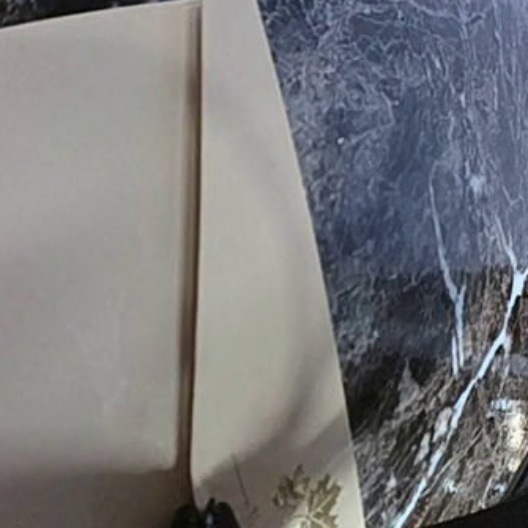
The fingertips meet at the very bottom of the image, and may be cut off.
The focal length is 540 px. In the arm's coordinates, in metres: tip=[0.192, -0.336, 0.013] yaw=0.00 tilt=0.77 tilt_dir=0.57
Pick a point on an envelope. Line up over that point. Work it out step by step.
Envelope: at (13, 306)
Spot straight below the gripper: (190, 517)
Offset right in the picture ≈ -0.032 m
Offset up in the picture ≈ 0.045 m
Picture right, in the arm's axes = (cos(yaw), sin(yaw)) = (cos(0.00), sin(0.00)) = (1.000, 0.000)
Picture up, in the arm's axes = (-sin(yaw), cos(yaw)) = (0.000, 1.000)
Move = offset right × picture right + offset up × picture up = -0.032 × (1.000, 0.000) + 0.045 × (0.000, 1.000) = (-0.032, 0.045) m
Target = tip + move = (0.192, -0.336) + (-0.032, 0.045) = (0.160, -0.291) m
Length of the move = √((-0.032)² + 0.045²) = 0.055 m
Lined up already (within 0.02 m)? 0.055 ≥ 0.02, so no
